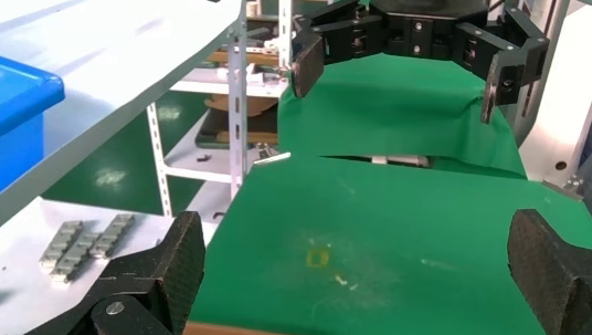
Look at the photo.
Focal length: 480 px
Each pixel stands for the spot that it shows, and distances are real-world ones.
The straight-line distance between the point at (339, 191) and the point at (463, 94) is 26 inches.
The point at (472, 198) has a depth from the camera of 33 inches.
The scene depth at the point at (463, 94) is 52 inches.
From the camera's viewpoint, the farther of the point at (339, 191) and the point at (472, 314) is the point at (339, 191).
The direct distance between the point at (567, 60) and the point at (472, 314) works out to 58 inches.
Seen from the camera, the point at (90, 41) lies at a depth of 22 inches.
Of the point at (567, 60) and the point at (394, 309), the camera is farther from the point at (567, 60).
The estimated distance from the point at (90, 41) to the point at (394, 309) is 19 inches.
